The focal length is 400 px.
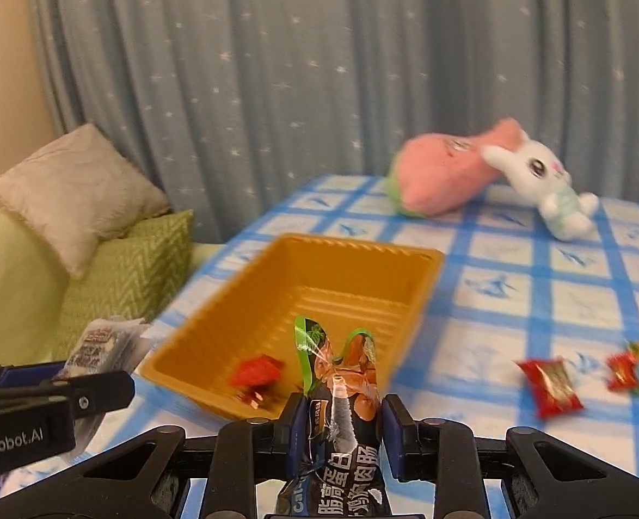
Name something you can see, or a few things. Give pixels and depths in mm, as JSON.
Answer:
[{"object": "dark sausage packet", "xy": [340, 409], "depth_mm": 125}, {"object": "blue checked tablecloth", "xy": [590, 299], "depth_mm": 416}, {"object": "red snack packet", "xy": [552, 384], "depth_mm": 295}, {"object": "red candy", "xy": [258, 374], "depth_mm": 359}]

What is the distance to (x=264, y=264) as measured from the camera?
1.599 ft

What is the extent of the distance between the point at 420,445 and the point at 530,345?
34.8 centimetres

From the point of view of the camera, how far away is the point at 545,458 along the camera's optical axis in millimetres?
70

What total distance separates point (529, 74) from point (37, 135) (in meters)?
1.545

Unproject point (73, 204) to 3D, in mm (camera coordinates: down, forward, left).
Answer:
(-171, 989, 689)

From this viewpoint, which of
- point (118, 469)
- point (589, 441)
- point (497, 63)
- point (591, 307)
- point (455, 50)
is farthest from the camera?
point (455, 50)

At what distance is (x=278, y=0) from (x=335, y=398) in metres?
0.939

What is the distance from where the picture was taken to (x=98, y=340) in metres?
0.194

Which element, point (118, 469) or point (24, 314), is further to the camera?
point (24, 314)

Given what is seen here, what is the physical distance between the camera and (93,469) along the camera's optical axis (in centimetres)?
6.5

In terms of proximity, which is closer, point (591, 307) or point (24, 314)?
point (591, 307)

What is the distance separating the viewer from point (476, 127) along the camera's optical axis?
2.777 feet

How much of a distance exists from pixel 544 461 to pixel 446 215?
631 millimetres

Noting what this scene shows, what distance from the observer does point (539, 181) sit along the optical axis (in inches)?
20.13

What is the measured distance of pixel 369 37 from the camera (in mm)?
784

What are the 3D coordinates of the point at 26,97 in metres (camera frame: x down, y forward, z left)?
(-0.630, 1.127, 1.077)

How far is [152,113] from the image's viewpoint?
110.8 cm
